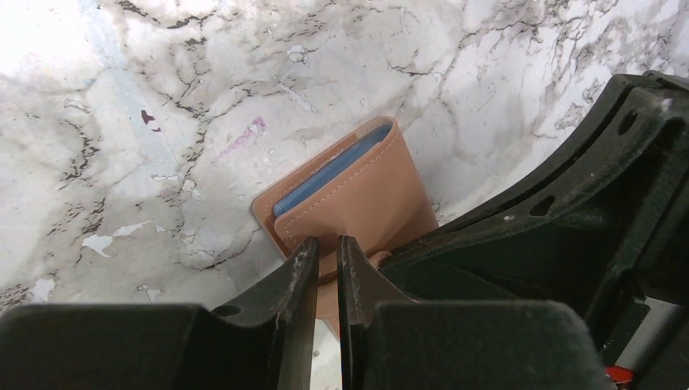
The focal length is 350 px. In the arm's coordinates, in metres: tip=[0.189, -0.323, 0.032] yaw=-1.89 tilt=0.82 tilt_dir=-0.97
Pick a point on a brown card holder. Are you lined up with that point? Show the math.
Brown card holder: at (369, 206)
Going straight down, the gripper lands at: (326, 240)
Error right in the image ≈ 0.020 m
Error up in the image ≈ 0.013 m
Image right, in the arm's axes = (cos(yaw), sin(yaw)) = (cos(-1.89), sin(-1.89)) = (-0.314, -0.949)
Image up, in the arm's axes = (-sin(yaw), cos(yaw)) = (0.949, -0.314)
Move = error right × image right + error up × image up = 0.020 × (-0.314, -0.949) + 0.013 × (0.949, -0.314) = (0.006, -0.023) m
New position = tip + move = (0.189, -0.323) + (0.006, -0.023) = (0.195, -0.346) m
Length of the move = √(0.006² + (-0.023)²) = 0.024 m
Lined up (within 0.02 m)? 0.024 ≥ 0.02, so no
